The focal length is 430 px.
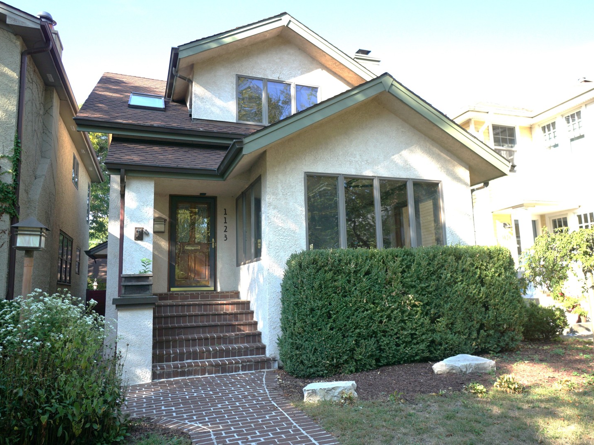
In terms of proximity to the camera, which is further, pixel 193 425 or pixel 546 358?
pixel 546 358

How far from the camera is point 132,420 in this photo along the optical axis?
16.2ft

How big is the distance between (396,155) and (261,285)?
392 centimetres

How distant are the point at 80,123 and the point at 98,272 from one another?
16.7 metres

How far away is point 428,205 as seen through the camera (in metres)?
9.26

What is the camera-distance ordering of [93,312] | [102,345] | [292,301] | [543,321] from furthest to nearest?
[543,321] → [292,301] → [93,312] → [102,345]

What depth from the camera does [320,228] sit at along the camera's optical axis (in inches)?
331

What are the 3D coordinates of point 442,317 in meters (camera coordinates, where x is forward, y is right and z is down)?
(7.52, 2.55, 1.67)

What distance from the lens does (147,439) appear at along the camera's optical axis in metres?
4.37

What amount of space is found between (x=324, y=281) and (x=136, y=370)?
3.31 m

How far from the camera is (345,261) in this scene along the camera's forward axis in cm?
721

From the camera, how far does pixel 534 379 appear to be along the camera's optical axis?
20.3ft

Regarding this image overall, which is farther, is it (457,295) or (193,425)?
(457,295)

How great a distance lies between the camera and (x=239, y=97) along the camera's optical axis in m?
11.2

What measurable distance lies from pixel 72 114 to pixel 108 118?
400 cm

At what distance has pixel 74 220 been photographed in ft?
47.4

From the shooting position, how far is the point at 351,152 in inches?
346

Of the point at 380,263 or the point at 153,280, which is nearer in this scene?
the point at 380,263

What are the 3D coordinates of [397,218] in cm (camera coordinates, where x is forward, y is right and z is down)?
(890, 207, -7)

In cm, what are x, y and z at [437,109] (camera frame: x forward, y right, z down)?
(880, 288, -232)

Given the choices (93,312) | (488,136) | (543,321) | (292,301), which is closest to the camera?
(93,312)

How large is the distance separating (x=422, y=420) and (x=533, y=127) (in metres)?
14.7

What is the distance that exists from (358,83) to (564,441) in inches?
407
